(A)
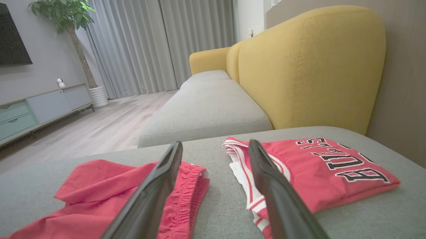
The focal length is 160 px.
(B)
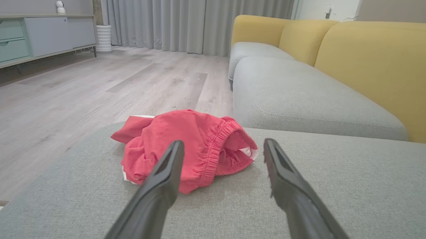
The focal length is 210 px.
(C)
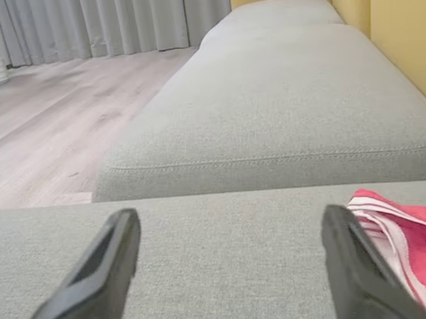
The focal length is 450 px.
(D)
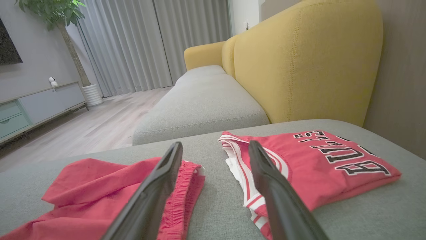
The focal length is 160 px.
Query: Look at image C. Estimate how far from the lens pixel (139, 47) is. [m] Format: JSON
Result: {"estimate_m": 3.88}
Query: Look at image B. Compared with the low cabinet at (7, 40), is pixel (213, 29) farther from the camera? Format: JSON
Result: {"estimate": true}
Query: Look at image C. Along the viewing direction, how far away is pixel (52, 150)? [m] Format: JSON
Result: {"estimate_m": 1.84}
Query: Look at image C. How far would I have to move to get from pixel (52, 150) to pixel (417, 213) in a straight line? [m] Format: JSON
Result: {"estimate_m": 1.72}
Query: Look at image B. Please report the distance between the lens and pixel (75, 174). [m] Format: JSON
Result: {"estimate_m": 0.31}
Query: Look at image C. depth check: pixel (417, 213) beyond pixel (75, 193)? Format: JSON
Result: {"estimate": false}
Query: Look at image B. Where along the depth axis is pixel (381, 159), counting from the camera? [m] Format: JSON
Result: {"estimate_m": 0.37}
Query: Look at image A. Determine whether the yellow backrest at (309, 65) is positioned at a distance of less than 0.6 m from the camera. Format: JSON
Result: {"estimate": true}
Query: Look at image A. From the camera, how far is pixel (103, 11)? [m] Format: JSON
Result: {"estimate_m": 3.02}
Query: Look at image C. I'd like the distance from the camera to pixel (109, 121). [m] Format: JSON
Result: {"estimate_m": 2.10}
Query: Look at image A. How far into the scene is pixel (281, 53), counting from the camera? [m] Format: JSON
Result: {"estimate_m": 0.55}
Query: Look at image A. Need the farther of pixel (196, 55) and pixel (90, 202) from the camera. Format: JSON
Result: {"estimate": "pixel (196, 55)"}
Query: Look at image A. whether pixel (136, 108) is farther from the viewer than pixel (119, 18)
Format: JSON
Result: {"estimate": false}
